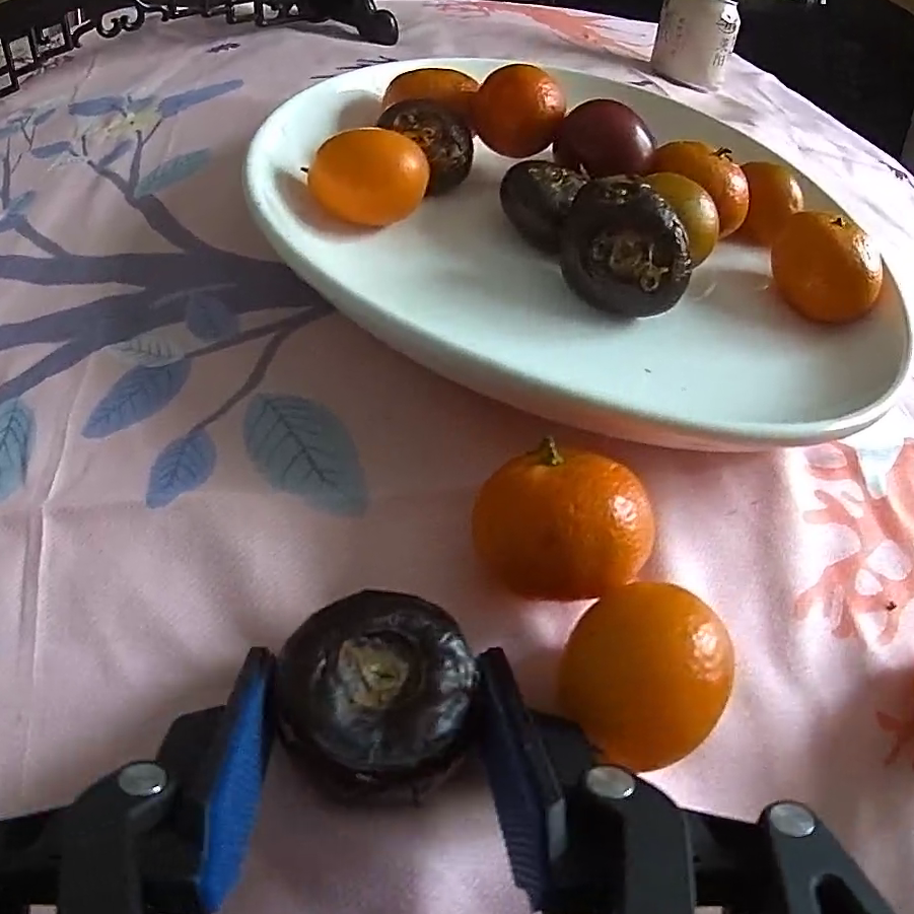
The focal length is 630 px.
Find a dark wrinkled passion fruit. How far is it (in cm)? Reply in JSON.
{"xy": [375, 678], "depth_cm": 10.7}
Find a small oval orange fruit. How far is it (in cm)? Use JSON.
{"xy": [562, 526], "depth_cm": 11.5}
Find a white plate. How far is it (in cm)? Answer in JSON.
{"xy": [730, 371], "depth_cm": 16.9}
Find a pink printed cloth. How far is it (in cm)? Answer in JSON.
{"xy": [26, 444], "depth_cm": 15.8}
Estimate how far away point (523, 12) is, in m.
0.464
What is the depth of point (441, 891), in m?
0.100
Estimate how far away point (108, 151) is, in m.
0.263
